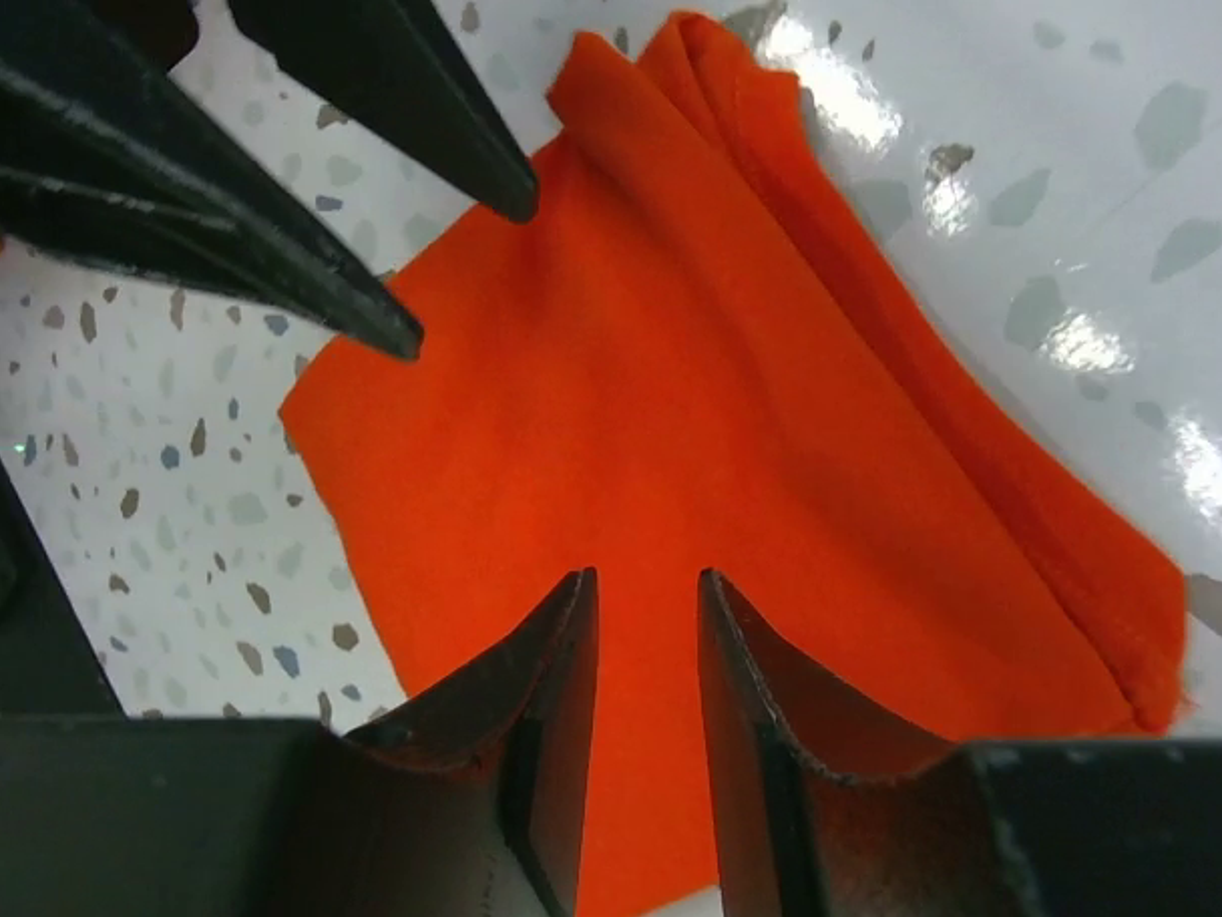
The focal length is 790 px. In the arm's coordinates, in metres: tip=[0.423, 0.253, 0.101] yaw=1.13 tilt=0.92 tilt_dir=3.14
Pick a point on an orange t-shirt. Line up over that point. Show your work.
Orange t-shirt: pixel (680, 377)
Where the gripper would land: (789, 540)
Error right in the image: about -0.033 m
Error up in the image: about 0.045 m
Image right, in the arm's axes = (cos(yaw), sin(yaw)) = (cos(1.13), sin(1.13)) = (0.427, 0.904)
Image up, in the arm's axes = (-sin(yaw), cos(yaw)) = (-0.904, 0.427)
Move = error right * image right + error up * image up = -0.033 * (0.427, 0.904) + 0.045 * (-0.904, 0.427) = (-0.055, -0.011) m
Goal = tip + move = (0.423, 0.253) + (-0.055, -0.011) = (0.368, 0.242) m
Distance to move = sqrt((-0.055)^2 + (-0.011)^2) = 0.056 m
Lined up already (within 0.02 m)? 0.056 >= 0.02, so no
